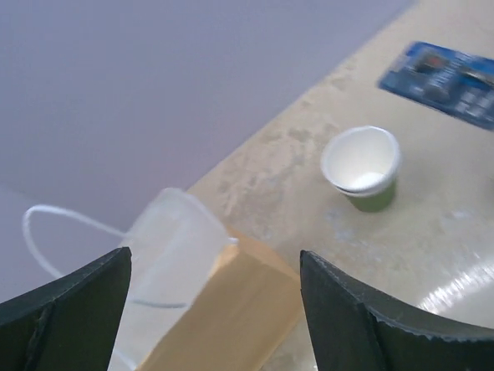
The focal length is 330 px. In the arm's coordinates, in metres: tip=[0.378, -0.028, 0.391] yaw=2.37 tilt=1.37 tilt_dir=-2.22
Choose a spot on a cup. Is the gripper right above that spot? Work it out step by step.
Cup: at (361, 159)
Where the gripper would land: (371, 334)
Offset right in the picture ≈ 0.045 m (measured parallel to the ground, though from here the point appears left of the landing spot)
Offset up in the picture ≈ 0.219 m
Picture right, in the arm's axes = (cos(yaw), sin(yaw)) = (cos(2.37), sin(2.37)) = (-0.717, 0.697)
Picture up, in the arm's axes = (-sin(yaw), cos(yaw)) = (-0.697, -0.717)
Move = offset right * picture right + offset up * picture up = 0.045 * (-0.717, 0.697) + 0.219 * (-0.697, -0.717) = (-0.185, -0.126) m
Target = tip + move = (0.378, -0.028) + (-0.185, -0.126) = (0.193, -0.154) m
Length of the move = sqrt((-0.185)^2 + (-0.126)^2) = 0.224 m
Lined up (within 0.02 m)? 0.224 >= 0.02, so no
